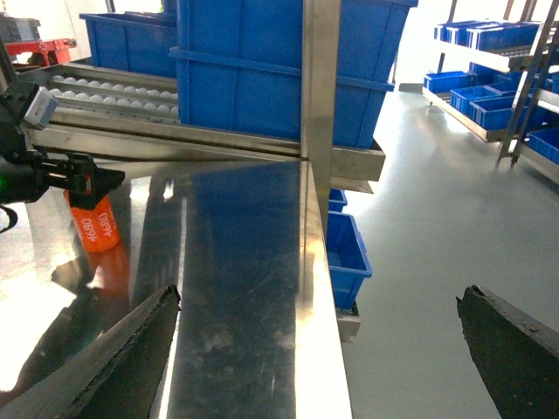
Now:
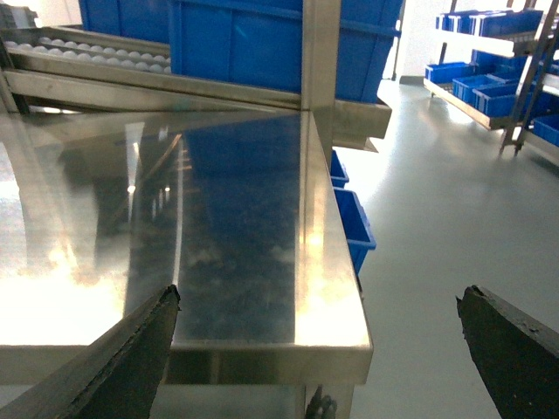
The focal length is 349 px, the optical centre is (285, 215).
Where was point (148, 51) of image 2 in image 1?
[154, 87]
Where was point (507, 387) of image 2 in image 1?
on the gripper
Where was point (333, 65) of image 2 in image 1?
[330, 121]
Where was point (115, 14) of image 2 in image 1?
[123, 51]
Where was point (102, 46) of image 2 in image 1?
[111, 83]
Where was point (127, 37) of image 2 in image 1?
[135, 71]
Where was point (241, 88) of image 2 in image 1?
[244, 137]
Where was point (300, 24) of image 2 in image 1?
[299, 80]
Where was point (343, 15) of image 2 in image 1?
[340, 71]
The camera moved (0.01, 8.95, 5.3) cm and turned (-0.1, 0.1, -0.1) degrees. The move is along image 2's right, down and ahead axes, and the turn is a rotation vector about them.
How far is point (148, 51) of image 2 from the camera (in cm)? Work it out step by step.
In image 1: (154, 87)
Lens distortion: small
Without the rotation = (154, 87) rotated by (0.1, -0.1, 0.1) degrees = (153, 86)
Parallax in y = 86 - 51 = 35 px
Pixels from centre = 86 - 215 = -129 px
Depth = (focal length · move down - pixels from centre · move ahead) / parallax = (349 · 8.95 - (-129) · 5.3) / 35 = (3123.55 - (-683.7)) / 35 = 3807.25 / 35 = 108.8 cm
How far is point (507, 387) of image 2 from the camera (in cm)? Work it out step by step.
In image 1: it moves with the camera, so can't triangulate
Estimated depth ≈ 8.2 cm
